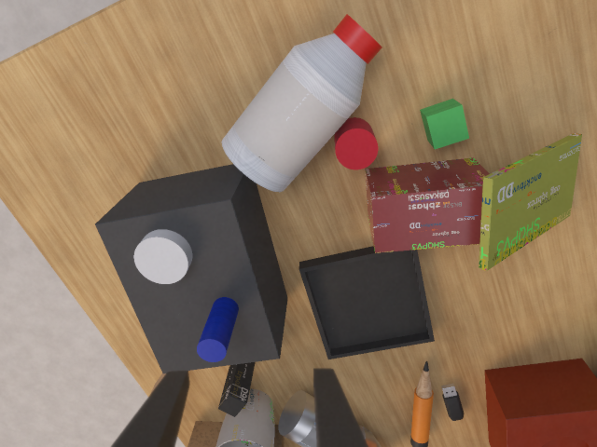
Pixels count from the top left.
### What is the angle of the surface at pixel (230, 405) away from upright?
90 degrees

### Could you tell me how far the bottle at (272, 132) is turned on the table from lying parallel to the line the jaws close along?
50 degrees

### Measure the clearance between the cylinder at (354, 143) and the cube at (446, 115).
3.6 centimetres

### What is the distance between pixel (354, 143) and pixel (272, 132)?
5.9 centimetres

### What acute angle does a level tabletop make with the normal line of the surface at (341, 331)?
90 degrees

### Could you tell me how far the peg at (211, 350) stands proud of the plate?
4.4 centimetres

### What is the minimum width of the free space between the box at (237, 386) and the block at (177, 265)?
5.4 centimetres

